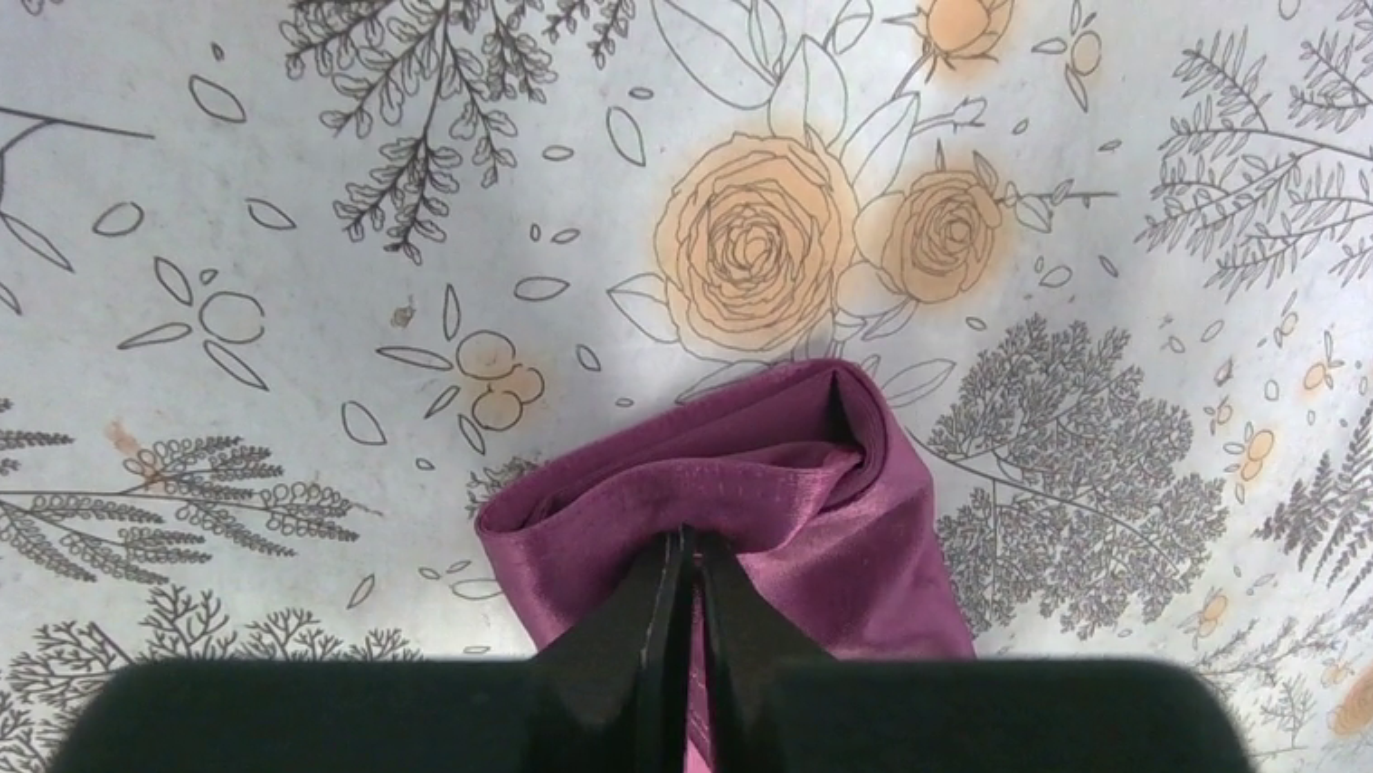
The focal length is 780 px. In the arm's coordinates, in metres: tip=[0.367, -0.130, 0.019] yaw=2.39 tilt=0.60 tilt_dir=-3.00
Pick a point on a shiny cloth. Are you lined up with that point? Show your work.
Shiny cloth: pixel (780, 466)
Going straight down, the gripper lands at: (674, 521)
Offset right in the picture ≈ 0.017 m
Offset up in the picture ≈ 0.014 m
Picture right, in the arm's axes = (cos(yaw), sin(yaw)) = (cos(2.39), sin(2.39)) = (-0.731, 0.683)
Picture up, in the arm's axes = (-sin(yaw), cos(yaw)) = (-0.683, -0.731)
Move = offset right × picture right + offset up × picture up = 0.017 × (-0.731, 0.683) + 0.014 × (-0.683, -0.731) = (-0.022, 0.001) m
Target = tip + move = (0.367, -0.130) + (-0.022, 0.001) = (0.345, -0.129) m
Length of the move = √((-0.022)² + 0.001²) = 0.022 m
Lined up (within 0.02 m)? 0.022 ≥ 0.02, so no
